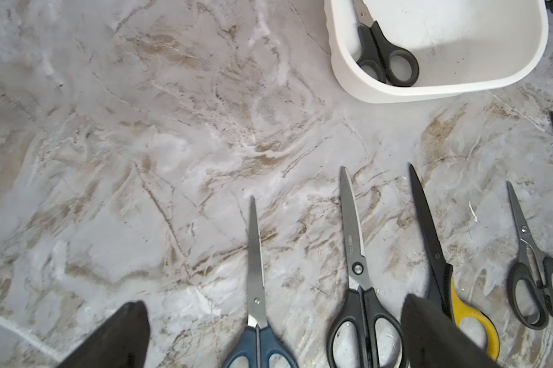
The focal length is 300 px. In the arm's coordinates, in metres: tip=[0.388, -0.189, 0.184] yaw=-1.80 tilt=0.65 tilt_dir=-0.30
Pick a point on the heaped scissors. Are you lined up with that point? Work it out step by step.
Heaped scissors: at (258, 345)
Where the gripper would land if lowered vertically: (266, 243)
Gap right in the image ~ -0.006 m
Gap up in the image ~ -0.074 m
Image right, in the arm's axes = (cos(yaw), sin(yaw)) = (cos(-1.80), sin(-1.80)) = (-0.227, -0.974)
Image up, in the arm's axes = (-sin(yaw), cos(yaw)) = (0.974, -0.227)
Move = gap right * image right + gap up * image up = -0.006 * (-0.227, -0.974) + (-0.074) * (0.974, -0.227) = (-0.071, 0.023) m
Goal = tip + move = (0.388, -0.189) + (-0.071, 0.023) = (0.317, -0.166) m
Length of the move = sqrt((-0.071)**2 + 0.023**2) = 0.075 m
Lined up (within 0.02 m)? 0.075 >= 0.02, so no
